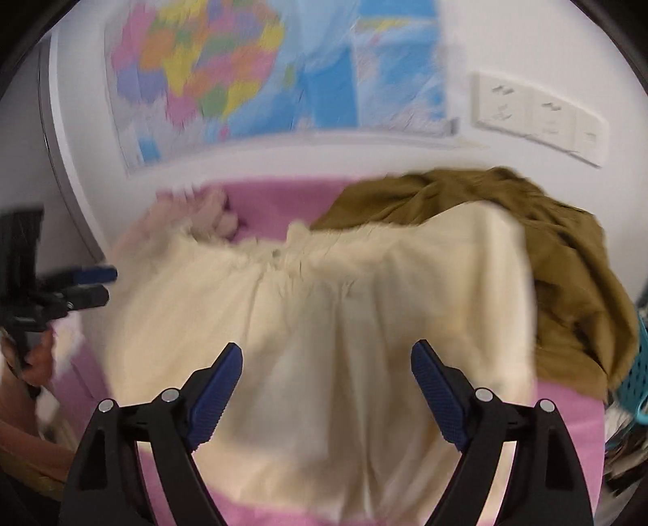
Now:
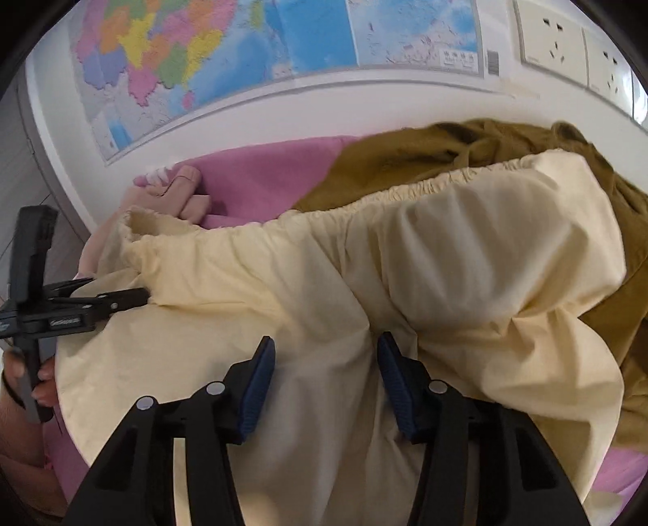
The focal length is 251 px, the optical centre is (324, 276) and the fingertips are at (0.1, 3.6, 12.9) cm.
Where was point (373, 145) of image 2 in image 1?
[364, 187]
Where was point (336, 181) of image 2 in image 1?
[338, 211]
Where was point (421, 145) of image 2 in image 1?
[396, 189]
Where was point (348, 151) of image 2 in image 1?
[348, 190]
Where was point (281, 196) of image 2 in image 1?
[295, 219]
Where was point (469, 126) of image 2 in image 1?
[428, 175]
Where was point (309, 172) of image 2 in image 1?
[319, 202]
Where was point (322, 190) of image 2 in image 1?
[328, 217]
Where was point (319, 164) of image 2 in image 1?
[326, 197]
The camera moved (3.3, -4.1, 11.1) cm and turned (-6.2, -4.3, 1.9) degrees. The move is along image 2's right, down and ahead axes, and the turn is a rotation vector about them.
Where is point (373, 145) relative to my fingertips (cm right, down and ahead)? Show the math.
Same point in image 1: (364, 187)
Lens distortion: too large to triangulate
Estimated depth: about 24.0 cm
Right of the camera: about 5.3 cm
Down from the camera: about -14.2 cm
Offset = (right, down, depth) - fingertips = (5.3, -14.2, 24.0) - (0.1, 3.6, 12.9) = (5.2, -17.8, 11.1) cm
If I closed now, would that point be between the fingertips? no
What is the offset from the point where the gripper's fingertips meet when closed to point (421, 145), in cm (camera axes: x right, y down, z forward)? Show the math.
Same point in image 1: (396, 189)
Lens distortion: too large to triangulate
Estimated depth: about 20.6 cm
Right of the camera: about 9.4 cm
Down from the camera: about -12.7 cm
Offset = (right, down, depth) - fingertips = (9.4, -12.7, 20.6) - (0.1, 3.6, 12.9) = (9.3, -16.3, 7.7) cm
If I closed now, would that point be between the fingertips? no
